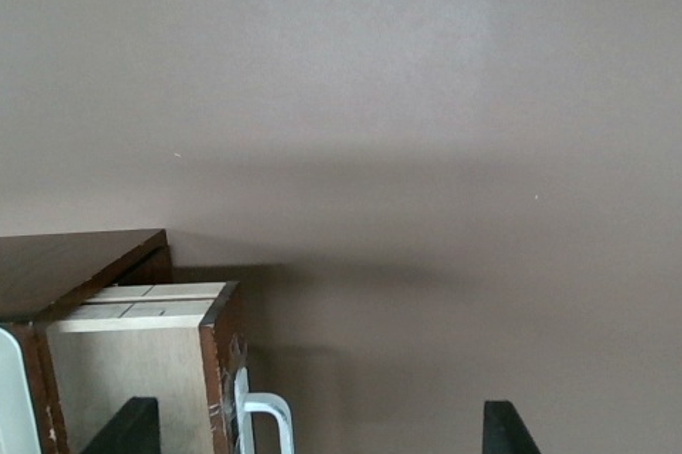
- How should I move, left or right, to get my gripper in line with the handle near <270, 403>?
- Left.
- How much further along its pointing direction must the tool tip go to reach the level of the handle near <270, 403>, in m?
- About 0.206 meters.
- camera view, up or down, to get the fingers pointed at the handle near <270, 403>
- Down.
